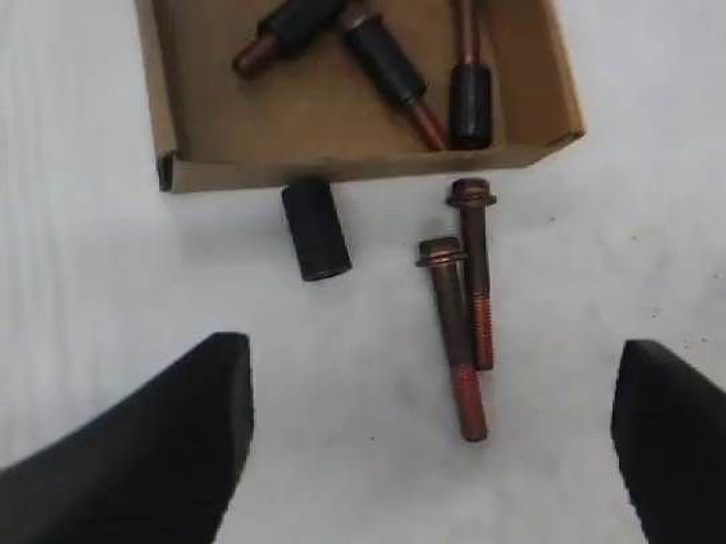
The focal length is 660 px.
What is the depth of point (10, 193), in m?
0.214
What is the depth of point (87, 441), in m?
0.079
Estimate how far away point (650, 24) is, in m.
0.344
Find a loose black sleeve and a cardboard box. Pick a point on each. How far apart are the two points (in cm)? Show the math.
Loose black sleeve: at (317, 229), depth ≈ 23.2 cm
Cardboard box: at (363, 163), depth ≈ 22.7 cm
Offset in the image plane ≈ 2.8 cm
Depth offset = 23.2 - 22.7 = 0.5 cm
Total distance = √(offset in the image plane² + depth offset²) = √(2.8² + 0.5²) = 2.8 cm
